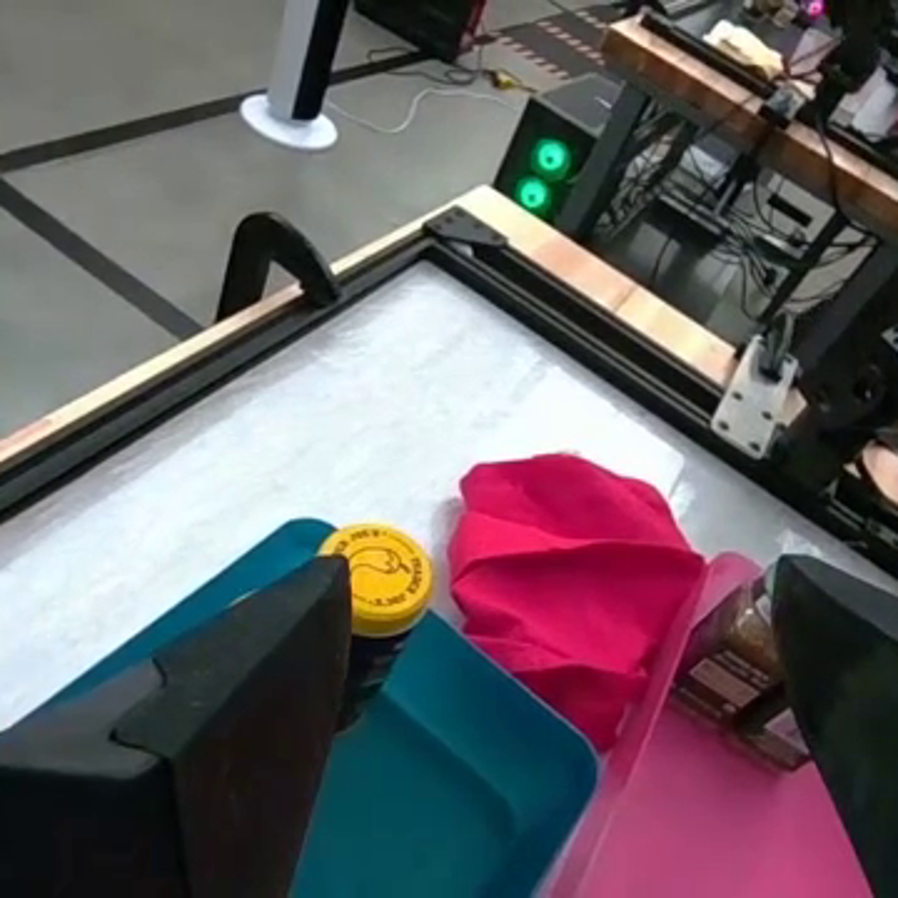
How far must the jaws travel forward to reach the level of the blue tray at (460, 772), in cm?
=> about 23 cm
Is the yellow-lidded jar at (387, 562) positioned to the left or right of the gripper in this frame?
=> left
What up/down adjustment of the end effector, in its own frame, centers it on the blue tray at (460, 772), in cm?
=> down 23 cm
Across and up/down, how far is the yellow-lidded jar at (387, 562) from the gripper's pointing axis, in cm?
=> left 6 cm; down 10 cm
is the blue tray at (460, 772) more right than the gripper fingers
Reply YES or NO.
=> NO
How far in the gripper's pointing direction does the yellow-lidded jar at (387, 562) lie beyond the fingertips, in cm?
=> about 20 cm
